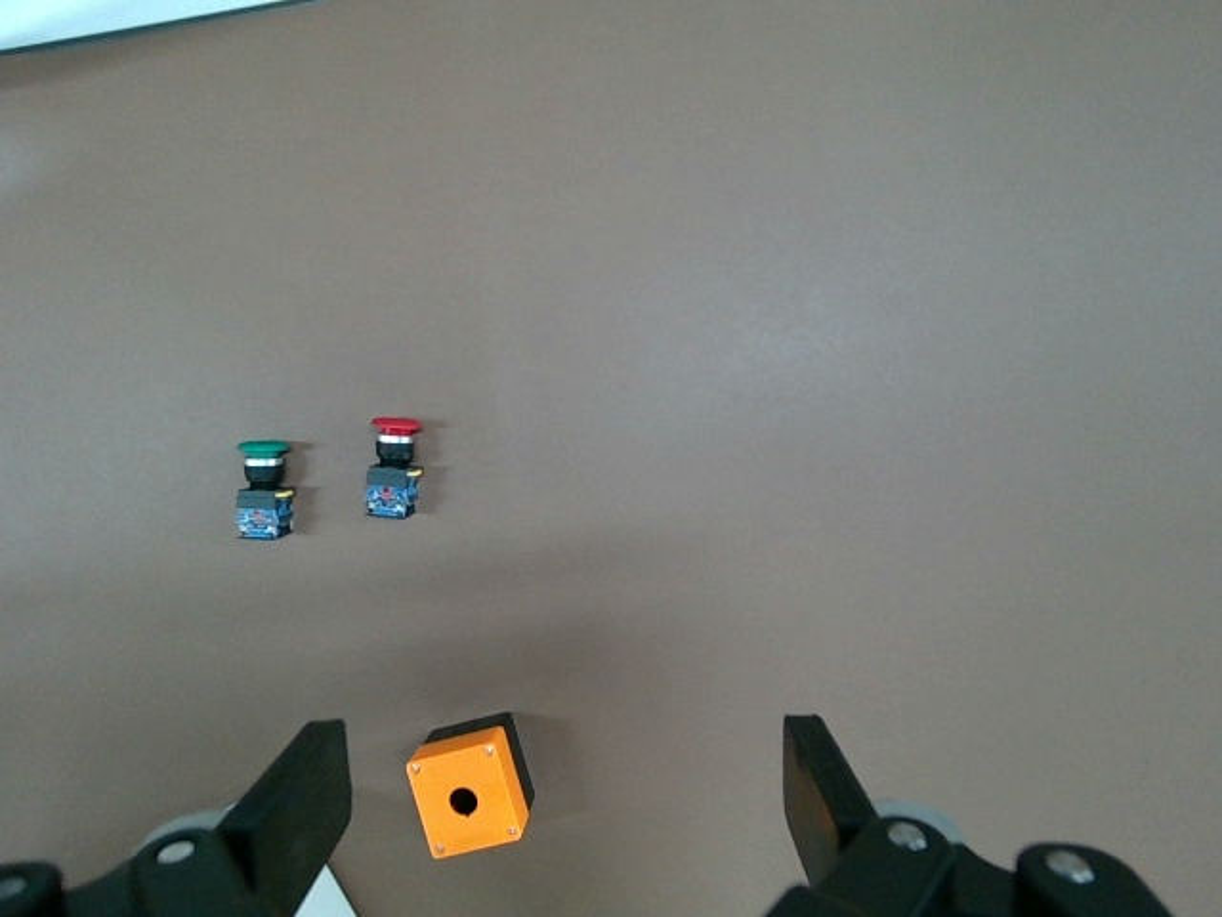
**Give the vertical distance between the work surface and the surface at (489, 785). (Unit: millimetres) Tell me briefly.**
Relative to the work surface, the height of the surface at (489, 785) is 63 millimeters.

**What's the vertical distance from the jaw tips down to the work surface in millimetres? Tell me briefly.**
The tool tip's height over the work surface is 438 millimeters.

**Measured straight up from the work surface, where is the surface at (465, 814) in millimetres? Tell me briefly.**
Measured up from the work surface, the surface at (465, 814) is at 62 millimeters.

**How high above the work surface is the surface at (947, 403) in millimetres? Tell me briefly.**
Relative to the work surface, the height of the surface at (947, 403) is 0 millimeters.

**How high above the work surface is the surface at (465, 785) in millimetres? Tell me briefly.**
Relative to the work surface, the height of the surface at (465, 785) is 64 millimeters.

